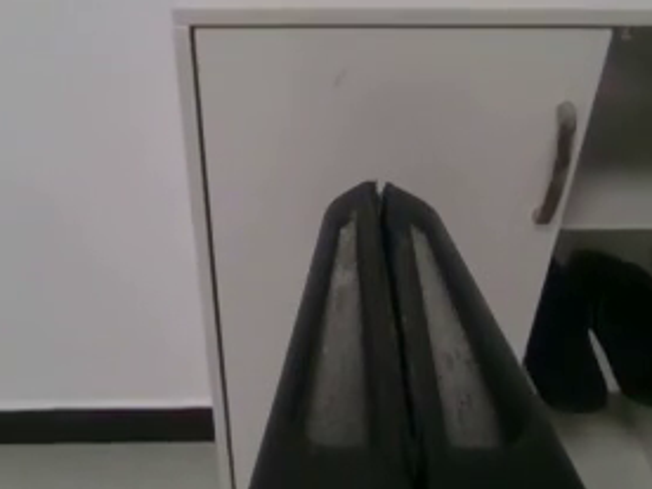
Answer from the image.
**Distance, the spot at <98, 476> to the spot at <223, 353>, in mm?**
roughly 547 millimetres

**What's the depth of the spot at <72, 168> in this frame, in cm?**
76.8 centimetres, roughly.

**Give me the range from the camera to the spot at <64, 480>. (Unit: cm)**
Its depth is about 99.2 centimetres.

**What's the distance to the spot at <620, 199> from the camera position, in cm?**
Somewhere near 59.7 centimetres.

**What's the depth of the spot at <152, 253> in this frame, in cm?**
Roughly 84.4 centimetres.

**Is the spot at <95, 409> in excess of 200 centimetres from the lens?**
no

